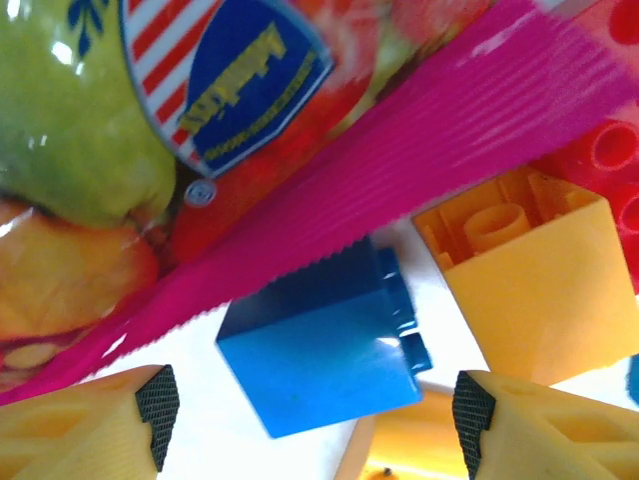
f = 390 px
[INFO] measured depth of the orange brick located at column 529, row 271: 0.08 m.
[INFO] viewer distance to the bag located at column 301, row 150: 0.07 m.
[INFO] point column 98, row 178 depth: 0.06 m.
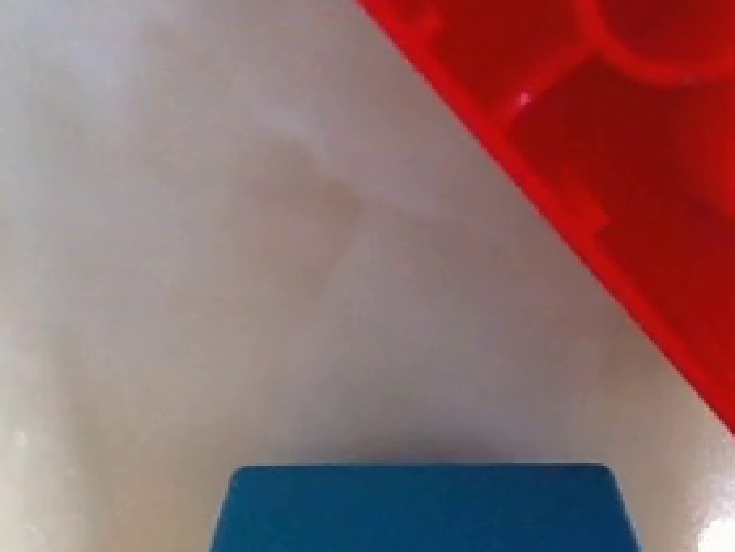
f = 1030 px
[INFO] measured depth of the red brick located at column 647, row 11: 0.06 m.
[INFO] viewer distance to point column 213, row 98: 0.09 m.
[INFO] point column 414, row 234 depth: 0.09 m.
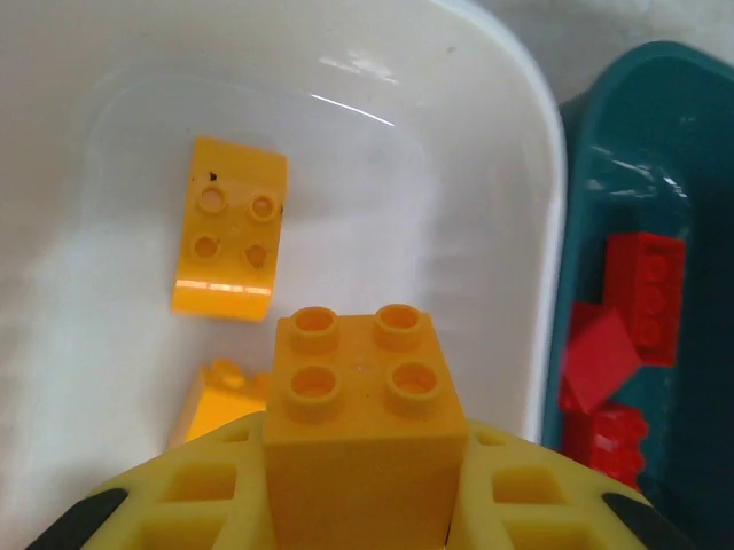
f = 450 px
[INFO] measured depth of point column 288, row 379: 0.07 m.
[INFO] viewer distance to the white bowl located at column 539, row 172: 0.14 m.
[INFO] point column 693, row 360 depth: 0.24 m.
